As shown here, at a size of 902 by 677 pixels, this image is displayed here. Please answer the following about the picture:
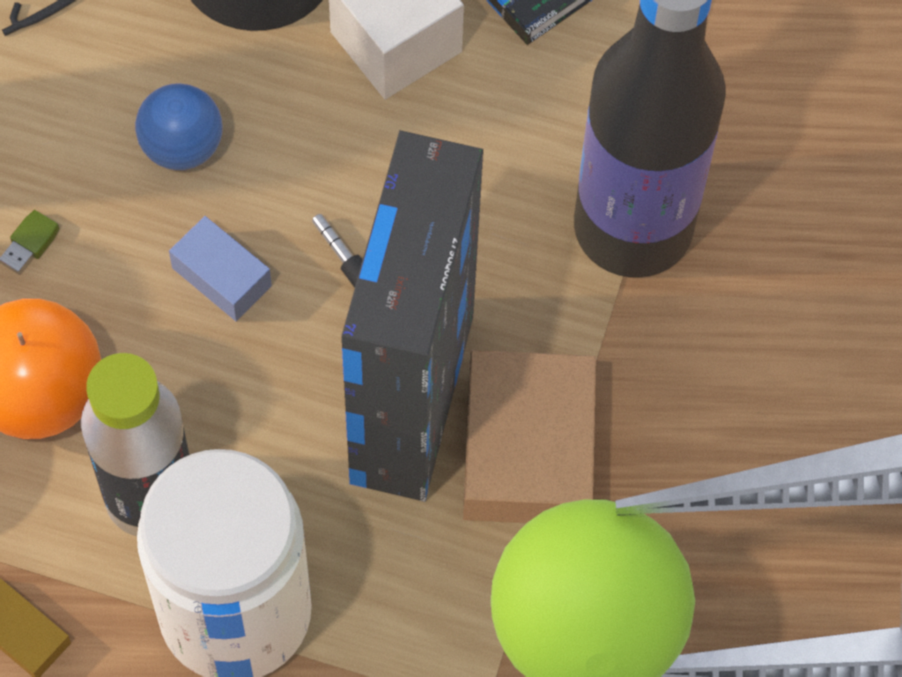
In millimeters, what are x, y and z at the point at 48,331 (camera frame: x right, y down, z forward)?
(-185, -3, 1199)

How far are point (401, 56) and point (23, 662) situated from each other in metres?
0.349

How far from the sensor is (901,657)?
3.597 ft

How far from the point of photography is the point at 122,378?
110.8 centimetres

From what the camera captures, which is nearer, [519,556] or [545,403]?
[519,556]

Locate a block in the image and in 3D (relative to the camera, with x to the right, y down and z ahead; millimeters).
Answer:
[220, 268], at (-111, -34, 1255)

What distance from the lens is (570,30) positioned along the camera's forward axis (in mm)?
1335

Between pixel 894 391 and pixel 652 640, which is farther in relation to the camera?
pixel 894 391

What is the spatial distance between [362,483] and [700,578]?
165mm

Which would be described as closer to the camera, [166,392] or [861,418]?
[166,392]

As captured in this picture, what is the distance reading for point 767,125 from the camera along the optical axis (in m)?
1.316

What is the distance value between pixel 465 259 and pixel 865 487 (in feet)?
0.684

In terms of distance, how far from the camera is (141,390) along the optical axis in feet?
3.629

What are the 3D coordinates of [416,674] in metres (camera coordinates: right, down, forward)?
(-0.016, 0.155, 1.198)

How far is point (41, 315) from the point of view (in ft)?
3.953

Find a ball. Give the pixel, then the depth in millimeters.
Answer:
(179, 126), 1263 millimeters

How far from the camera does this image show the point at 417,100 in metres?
1.317

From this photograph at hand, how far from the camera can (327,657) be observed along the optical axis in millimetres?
1201

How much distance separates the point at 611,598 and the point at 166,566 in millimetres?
189
